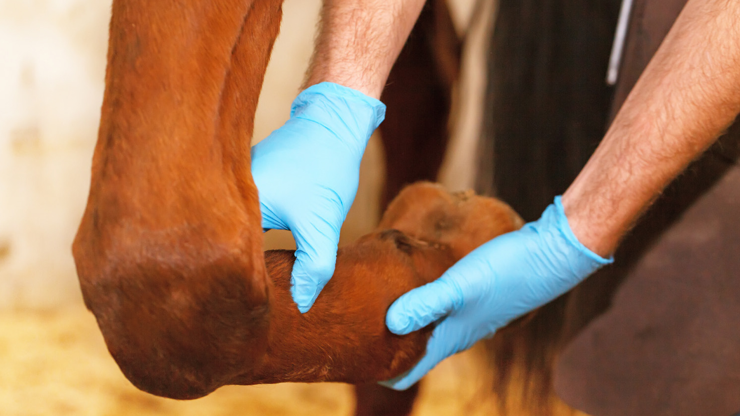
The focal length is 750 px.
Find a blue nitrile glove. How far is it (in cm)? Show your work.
Location: (492, 288)
Endpoints: (381, 383), (576, 239)
Size in pixels = √((576 − 381)² + (383 − 239)²) = 242 px
Actual size ≈ 20.8 cm
Depth = focal length × actual size / size in pixels = 750 × 20.8 / 242 = 64.5 cm
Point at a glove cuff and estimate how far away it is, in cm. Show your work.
Location: (340, 110)
Endpoints: (295, 98), (382, 121)
Size in pixels = √((382 − 295)² + (121 − 98)²) = 90 px
Actual size ≈ 7.1 cm
Depth = focal length × actual size / size in pixels = 750 × 7.1 / 90 = 59.2 cm
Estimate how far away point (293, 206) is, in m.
0.518
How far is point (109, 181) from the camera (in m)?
0.401
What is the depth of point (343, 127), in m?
0.586
